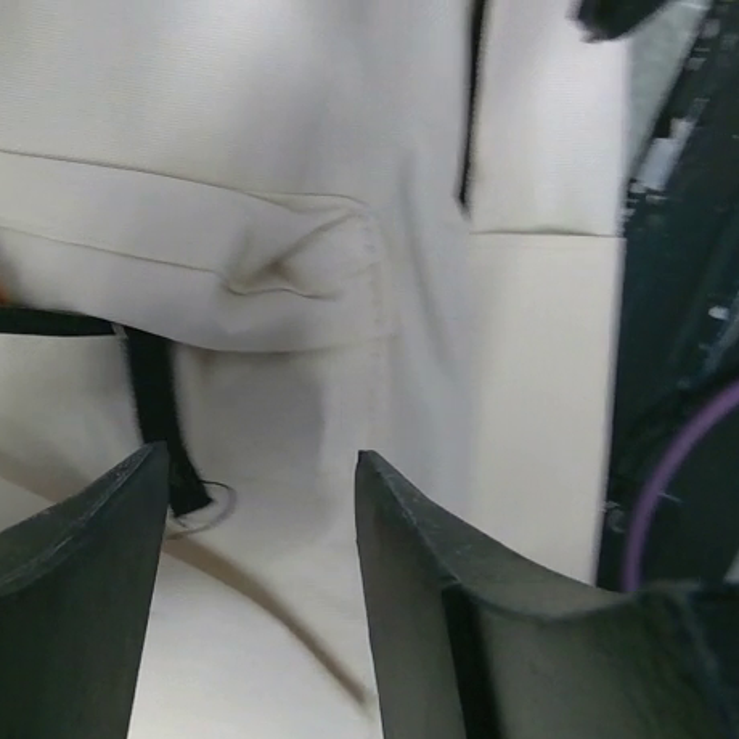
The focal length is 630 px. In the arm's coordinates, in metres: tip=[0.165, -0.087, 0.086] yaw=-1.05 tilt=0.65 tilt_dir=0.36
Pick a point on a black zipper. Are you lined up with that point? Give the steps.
Black zipper: pixel (148, 352)
Spot straight below the gripper: (254, 428)
Offset right in the image ≈ -0.027 m
Offset up in the image ≈ 0.023 m
Image right, in the arm's axes = (cos(yaw), sin(yaw)) = (cos(-1.05), sin(-1.05)) = (0.498, -0.867)
Image up, in the arm's axes = (-sin(yaw), cos(yaw)) = (0.867, 0.498)
Move = offset right × image right + offset up × image up = -0.027 × (0.498, -0.867) + 0.023 × (0.867, 0.498) = (0.006, 0.035) m
Target = tip + move = (0.165, -0.087) + (0.006, 0.035) = (0.171, -0.052) m
Length of the move = √(0.006² + 0.035²) = 0.036 m
Lined up (within 0.02 m)? 0.036 ≥ 0.02, so no
